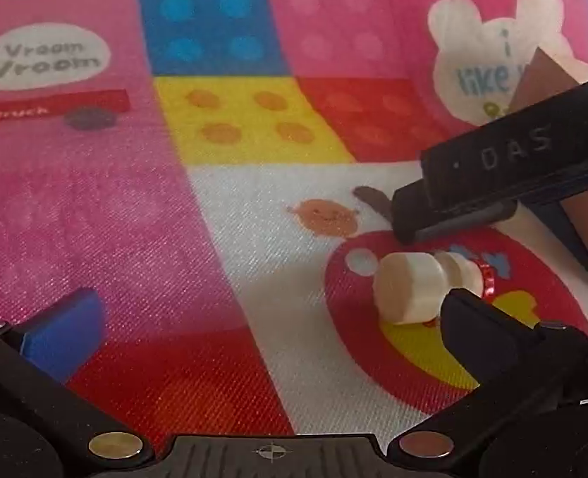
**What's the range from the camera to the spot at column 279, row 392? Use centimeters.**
Around 15.8 cm.

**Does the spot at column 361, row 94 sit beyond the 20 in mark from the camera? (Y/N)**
N

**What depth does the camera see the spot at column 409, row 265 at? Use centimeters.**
18.4 cm from the camera.

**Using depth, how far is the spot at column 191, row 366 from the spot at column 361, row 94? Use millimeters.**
About 251 mm apart.

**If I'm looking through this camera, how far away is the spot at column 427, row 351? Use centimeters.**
Maybe 18.8 cm.

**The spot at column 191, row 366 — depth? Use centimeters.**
Somewhere near 15.6 cm.

